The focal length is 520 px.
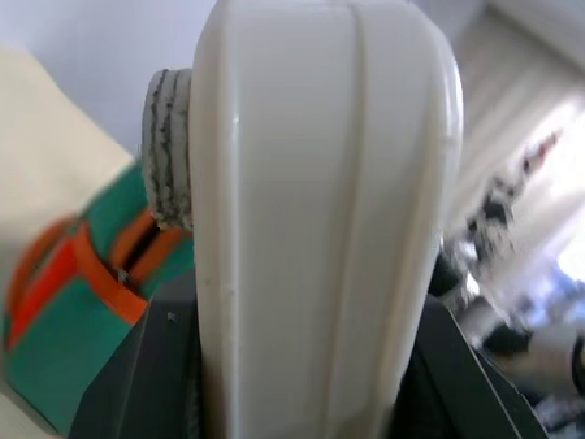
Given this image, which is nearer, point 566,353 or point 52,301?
point 52,301

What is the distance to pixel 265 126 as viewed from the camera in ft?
0.192

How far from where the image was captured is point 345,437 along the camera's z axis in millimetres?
67

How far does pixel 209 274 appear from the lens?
0.059 m

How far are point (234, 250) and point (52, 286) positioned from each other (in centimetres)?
21.9

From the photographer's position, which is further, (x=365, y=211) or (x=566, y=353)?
(x=566, y=353)

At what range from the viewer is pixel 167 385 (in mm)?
58

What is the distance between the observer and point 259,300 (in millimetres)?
60

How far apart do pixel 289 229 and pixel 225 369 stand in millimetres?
19

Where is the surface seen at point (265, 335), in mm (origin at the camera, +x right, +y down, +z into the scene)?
(-3, 14, 60)

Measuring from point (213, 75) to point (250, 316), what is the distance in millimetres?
28

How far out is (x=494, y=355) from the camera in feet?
1.679

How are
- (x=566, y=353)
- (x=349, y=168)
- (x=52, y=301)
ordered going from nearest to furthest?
(x=349, y=168)
(x=52, y=301)
(x=566, y=353)

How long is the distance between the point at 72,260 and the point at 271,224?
0.700 ft

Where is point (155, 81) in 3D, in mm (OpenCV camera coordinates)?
(-18, -19, 68)

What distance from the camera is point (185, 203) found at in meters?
0.063

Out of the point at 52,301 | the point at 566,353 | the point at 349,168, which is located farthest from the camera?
the point at 566,353

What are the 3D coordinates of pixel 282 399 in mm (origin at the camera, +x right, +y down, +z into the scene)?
(-1, 23, 63)

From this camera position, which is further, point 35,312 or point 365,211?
point 35,312

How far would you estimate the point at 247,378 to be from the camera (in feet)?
0.203

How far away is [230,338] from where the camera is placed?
0.060 m
